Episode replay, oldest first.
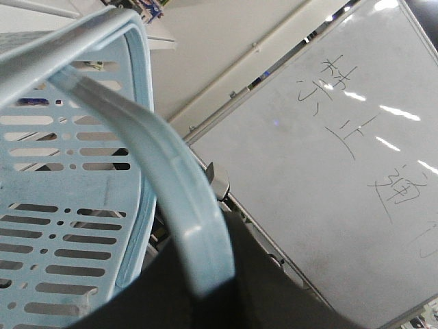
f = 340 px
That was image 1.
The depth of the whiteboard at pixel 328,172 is 1.3 metres.
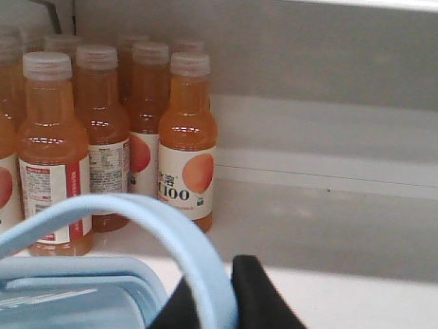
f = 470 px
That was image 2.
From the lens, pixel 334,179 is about 0.7 metres away.
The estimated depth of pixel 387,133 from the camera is 0.6 metres.
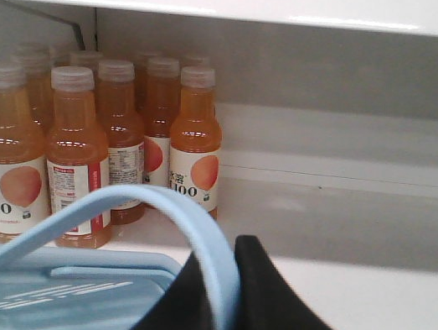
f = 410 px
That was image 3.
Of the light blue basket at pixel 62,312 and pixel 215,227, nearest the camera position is pixel 215,227.
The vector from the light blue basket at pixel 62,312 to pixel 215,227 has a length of 0.3 metres.
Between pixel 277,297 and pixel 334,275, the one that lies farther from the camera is pixel 334,275.
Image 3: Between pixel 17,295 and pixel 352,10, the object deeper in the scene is pixel 17,295.
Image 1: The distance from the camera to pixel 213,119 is 1.3 metres.
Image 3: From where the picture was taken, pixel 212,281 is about 0.1 metres away.
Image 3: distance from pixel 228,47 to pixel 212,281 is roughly 0.6 metres
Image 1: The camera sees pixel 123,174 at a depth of 0.3 metres.
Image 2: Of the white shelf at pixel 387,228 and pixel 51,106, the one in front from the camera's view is pixel 51,106.
